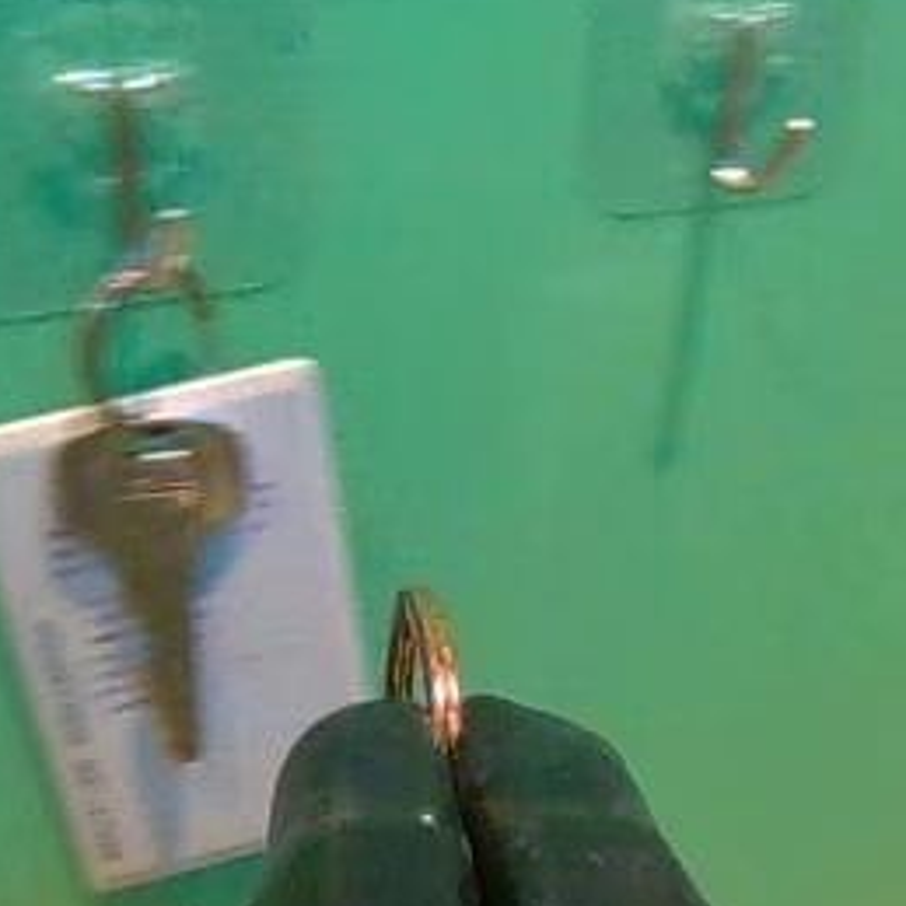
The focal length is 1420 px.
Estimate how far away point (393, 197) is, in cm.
20.6
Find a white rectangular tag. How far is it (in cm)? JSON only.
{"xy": [274, 613], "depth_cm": 21.8}
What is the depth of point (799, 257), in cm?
24.4
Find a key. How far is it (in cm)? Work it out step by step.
Position in the image: (152, 491)
Endpoints: (148, 425), (148, 697)
Apparent size = 697 - 425 = 272 px
Actual size ≈ 4.2 cm
Distance = focal length · actual size / apparent size = 1420 · 4.2 / 272 = 21.9 cm
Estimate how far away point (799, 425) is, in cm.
26.2
